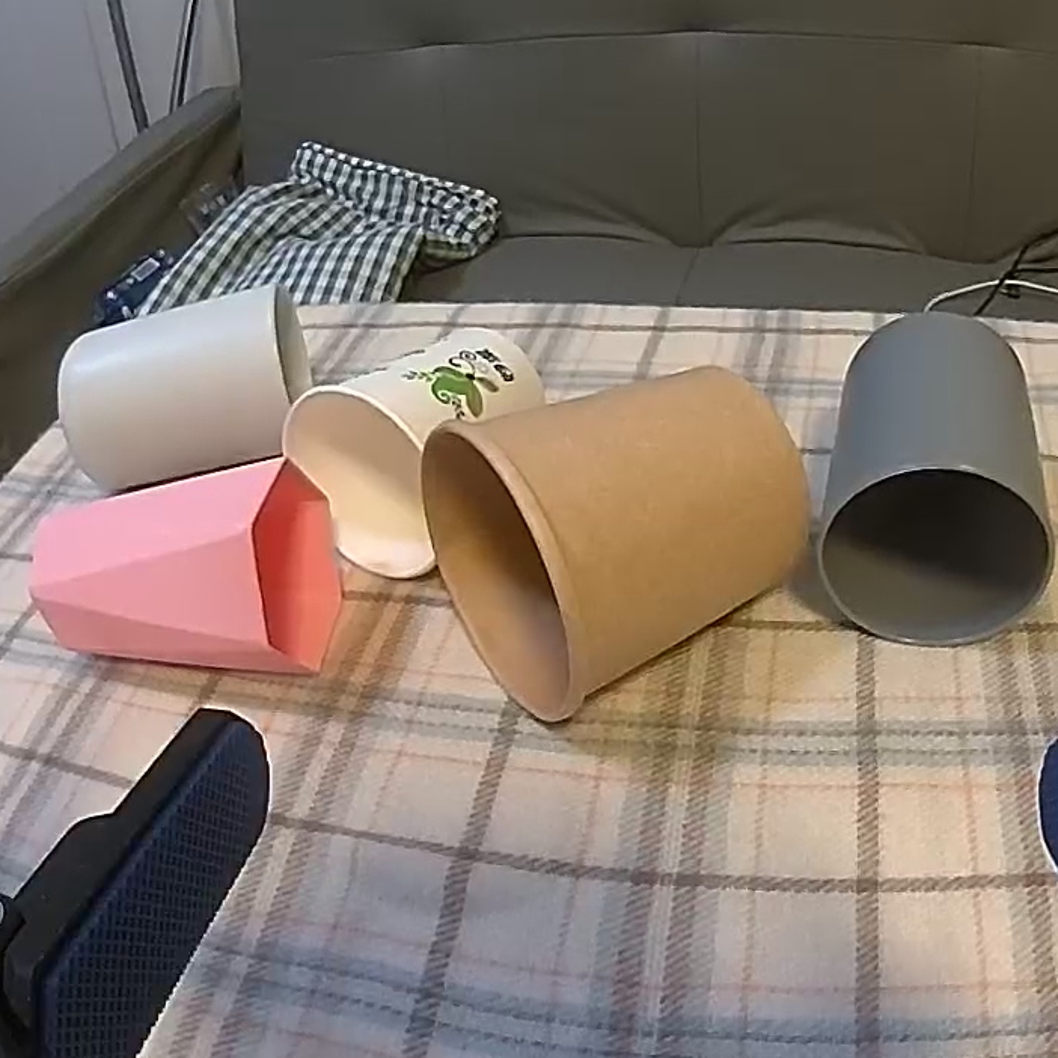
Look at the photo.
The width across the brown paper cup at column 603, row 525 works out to 7 centimetres.
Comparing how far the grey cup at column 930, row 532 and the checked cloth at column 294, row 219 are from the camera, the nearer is the grey cup.
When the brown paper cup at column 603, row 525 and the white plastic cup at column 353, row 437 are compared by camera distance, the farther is the white plastic cup.
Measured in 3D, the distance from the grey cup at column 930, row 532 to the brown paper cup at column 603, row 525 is 14 centimetres.
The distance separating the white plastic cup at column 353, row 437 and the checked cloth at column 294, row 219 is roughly 73 centimetres.
